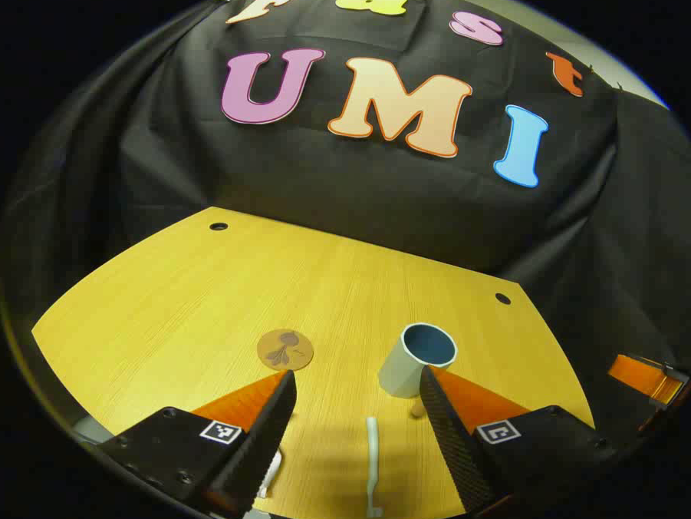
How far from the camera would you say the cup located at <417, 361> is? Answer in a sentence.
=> Relative to the camera, the cup located at <417, 361> sits at a depth of 23.4 centimetres.
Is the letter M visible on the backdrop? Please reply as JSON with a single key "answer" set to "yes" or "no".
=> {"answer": "yes"}
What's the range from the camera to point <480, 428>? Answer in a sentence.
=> The depth of point <480, 428> is 6.0 centimetres.
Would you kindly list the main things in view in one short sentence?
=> In view are a wooden table, a cup, a coaster, gripper fingers, a black cloth backdrop and colourful letters.
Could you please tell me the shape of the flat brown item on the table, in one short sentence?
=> The flat brown item is round, like a disc.
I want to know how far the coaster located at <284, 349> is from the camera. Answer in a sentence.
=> Relative to the camera, the coaster located at <284, 349> sits at a depth of 33.2 centimetres.
